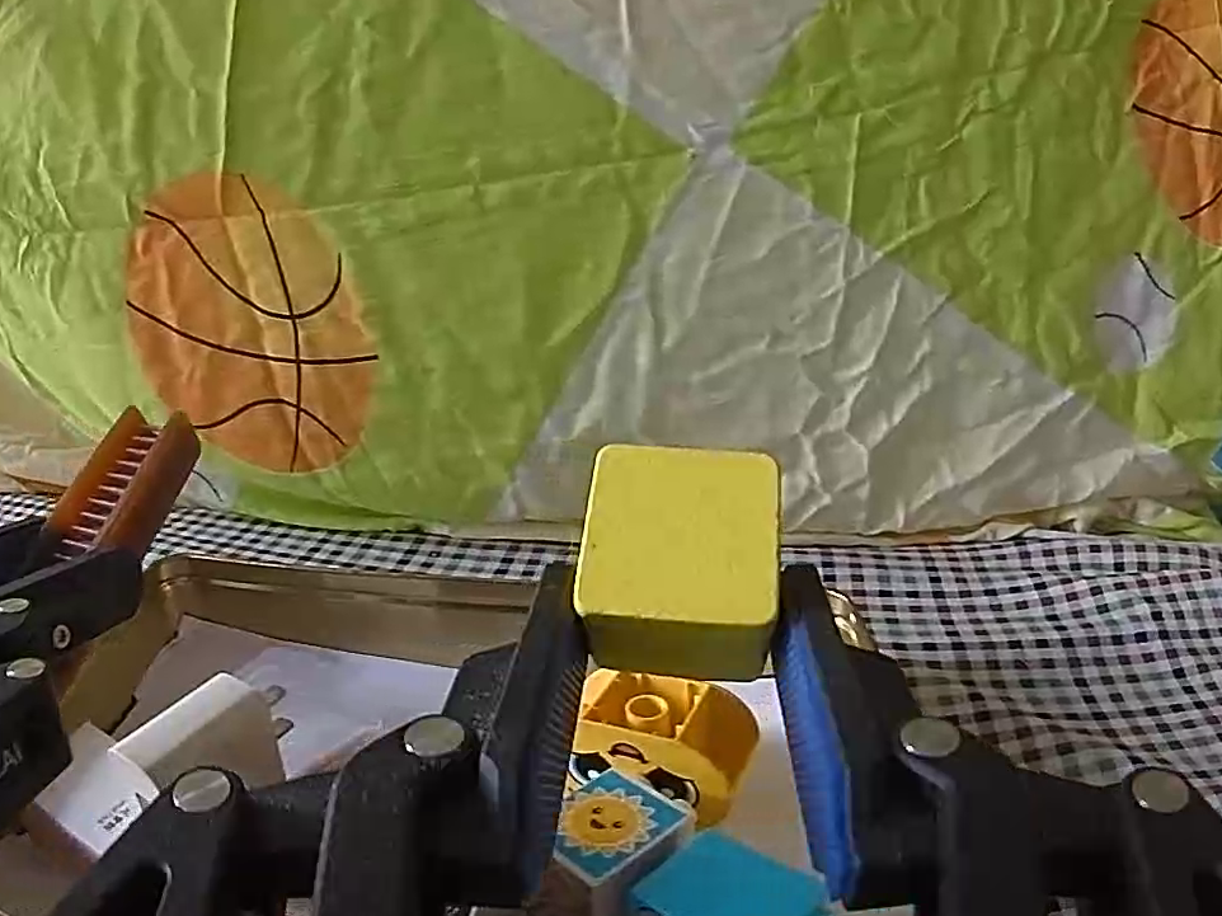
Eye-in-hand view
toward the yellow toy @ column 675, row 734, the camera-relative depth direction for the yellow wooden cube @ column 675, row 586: farther
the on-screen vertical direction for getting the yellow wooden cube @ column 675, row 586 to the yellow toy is down
